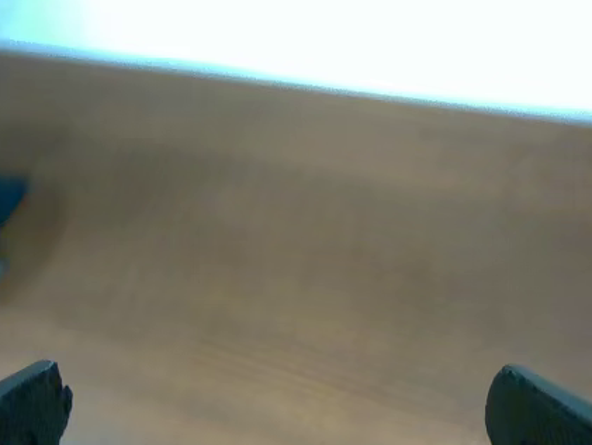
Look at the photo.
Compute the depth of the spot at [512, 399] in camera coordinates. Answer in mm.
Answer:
Somewhere near 88 mm.
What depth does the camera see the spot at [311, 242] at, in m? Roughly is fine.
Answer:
0.56 m from the camera.
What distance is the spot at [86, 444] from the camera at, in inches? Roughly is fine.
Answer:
Maybe 18 in.
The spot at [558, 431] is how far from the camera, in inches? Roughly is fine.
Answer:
I'd estimate 3 in.
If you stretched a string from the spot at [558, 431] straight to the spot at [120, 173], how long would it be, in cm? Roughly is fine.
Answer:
That's roughly 63 cm.
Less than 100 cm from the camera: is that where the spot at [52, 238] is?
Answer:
Yes.
